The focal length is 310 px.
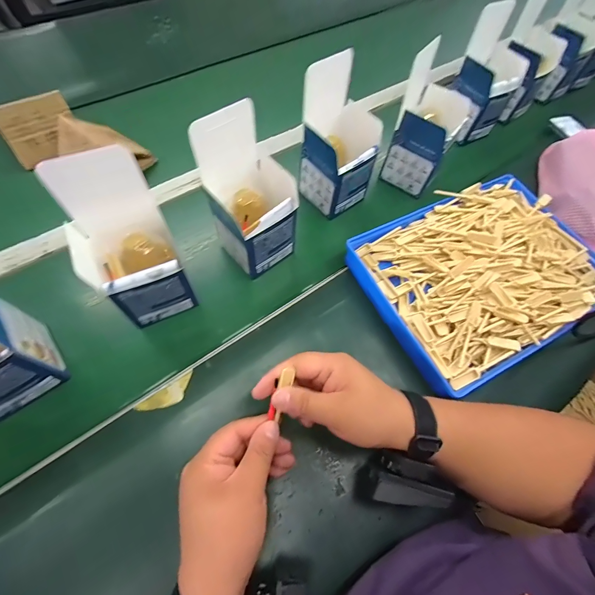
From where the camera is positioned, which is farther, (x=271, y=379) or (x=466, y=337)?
(x=466, y=337)

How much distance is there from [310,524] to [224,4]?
3.477 feet

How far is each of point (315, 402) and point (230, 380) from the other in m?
0.150

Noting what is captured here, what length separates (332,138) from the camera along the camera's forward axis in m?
0.451

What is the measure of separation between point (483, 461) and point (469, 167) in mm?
648

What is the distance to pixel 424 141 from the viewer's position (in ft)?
1.473

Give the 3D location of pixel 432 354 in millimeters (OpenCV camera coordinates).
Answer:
(157, 66, 359)

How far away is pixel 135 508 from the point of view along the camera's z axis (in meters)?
0.396

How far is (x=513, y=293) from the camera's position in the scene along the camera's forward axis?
0.392 m

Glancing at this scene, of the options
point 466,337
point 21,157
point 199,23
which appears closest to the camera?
point 466,337

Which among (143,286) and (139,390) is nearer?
(143,286)

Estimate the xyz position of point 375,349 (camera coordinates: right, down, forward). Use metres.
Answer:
(0.101, 0.068, 0.400)

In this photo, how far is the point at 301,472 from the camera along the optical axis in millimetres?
335

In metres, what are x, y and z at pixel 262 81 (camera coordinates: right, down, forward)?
(-0.094, -0.582, 0.832)

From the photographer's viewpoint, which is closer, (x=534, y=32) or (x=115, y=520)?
(x=115, y=520)

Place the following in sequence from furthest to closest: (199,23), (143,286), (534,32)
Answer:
(199,23) → (534,32) → (143,286)

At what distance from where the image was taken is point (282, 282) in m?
0.499

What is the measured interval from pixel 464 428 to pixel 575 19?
0.862 metres

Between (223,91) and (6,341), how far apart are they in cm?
80.3

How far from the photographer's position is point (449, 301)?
1.294 feet

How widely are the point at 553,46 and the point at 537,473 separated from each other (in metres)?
0.747

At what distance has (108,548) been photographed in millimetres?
357

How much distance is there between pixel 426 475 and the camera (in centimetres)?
27.4
